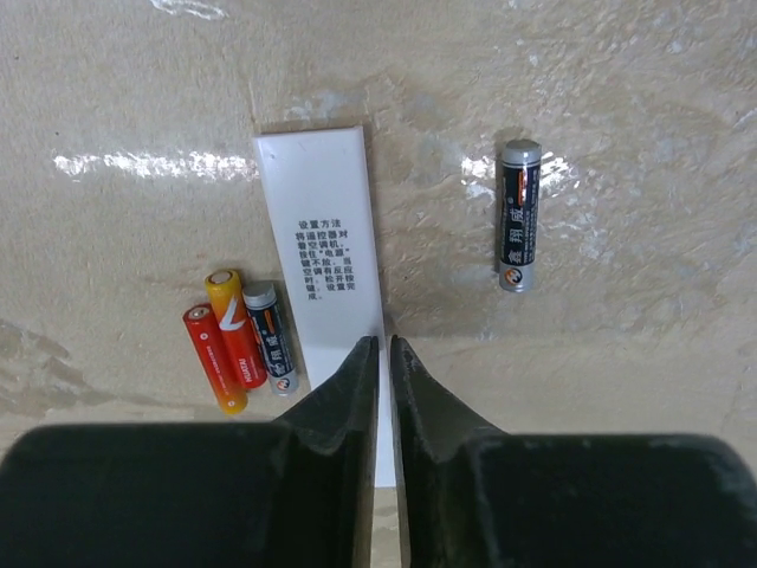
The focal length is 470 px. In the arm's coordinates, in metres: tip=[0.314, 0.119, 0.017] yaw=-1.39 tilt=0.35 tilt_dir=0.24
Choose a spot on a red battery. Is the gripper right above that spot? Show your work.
Red battery: pixel (201, 322)
Where the gripper would land: (383, 347)
Gap right in the image ≈ -0.057 m
Gap up in the image ≈ 0.008 m
Image right, in the arm's axes = (cos(yaw), sin(yaw)) = (cos(-1.39), sin(-1.39)) = (0.180, -0.984)
Image up, in the arm's axes = (-sin(yaw), cos(yaw)) = (0.984, 0.180)
Move = gap right * image right + gap up * image up = -0.057 * (0.180, -0.984) + 0.008 * (0.984, 0.180) = (-0.002, 0.058) m
Goal = tip + move = (0.314, 0.119) + (-0.002, 0.058) = (0.312, 0.177) m
Length of the move = sqrt((-0.002)^2 + 0.058^2) = 0.058 m
Lined up (within 0.02 m)? 0.058 >= 0.02, so no
